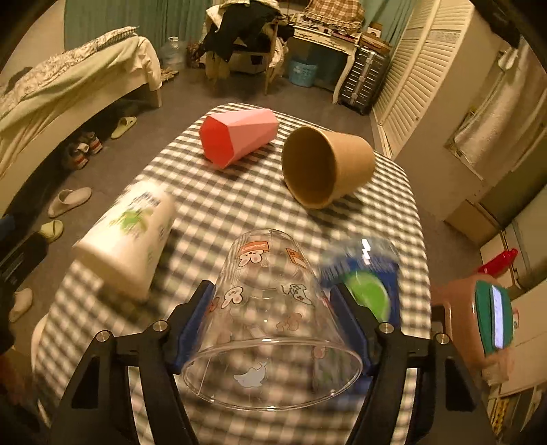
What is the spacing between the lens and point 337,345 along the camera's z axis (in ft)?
0.222

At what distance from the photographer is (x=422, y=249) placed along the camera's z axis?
23.8cm

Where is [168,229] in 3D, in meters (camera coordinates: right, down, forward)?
(-0.087, 0.000, 0.160)

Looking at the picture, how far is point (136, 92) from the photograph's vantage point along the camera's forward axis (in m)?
1.109

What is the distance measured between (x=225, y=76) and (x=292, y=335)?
6.573ft

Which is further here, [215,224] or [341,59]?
[341,59]

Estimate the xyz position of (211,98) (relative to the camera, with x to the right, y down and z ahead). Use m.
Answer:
(-0.491, -1.038, 1.381)

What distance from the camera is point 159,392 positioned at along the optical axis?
41mm

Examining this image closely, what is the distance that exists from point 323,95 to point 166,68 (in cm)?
176.6

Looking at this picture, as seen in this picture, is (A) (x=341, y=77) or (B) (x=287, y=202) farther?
(A) (x=341, y=77)

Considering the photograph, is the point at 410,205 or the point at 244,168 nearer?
the point at 244,168

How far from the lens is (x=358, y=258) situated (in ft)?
0.458

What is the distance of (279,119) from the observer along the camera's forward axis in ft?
1.119

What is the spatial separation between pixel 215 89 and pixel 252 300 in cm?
195.5

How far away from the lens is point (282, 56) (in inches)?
50.16

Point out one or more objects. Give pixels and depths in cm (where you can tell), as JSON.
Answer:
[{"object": "checked tablecloth", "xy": [219, 212], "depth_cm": 20.9}, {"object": "brown paper cup", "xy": [328, 164]}, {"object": "clear plastic cup", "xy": [270, 318]}, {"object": "red-pink faceted cup", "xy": [239, 135], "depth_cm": 21.6}]

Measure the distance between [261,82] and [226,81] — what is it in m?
0.354

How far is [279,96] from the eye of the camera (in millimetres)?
1597
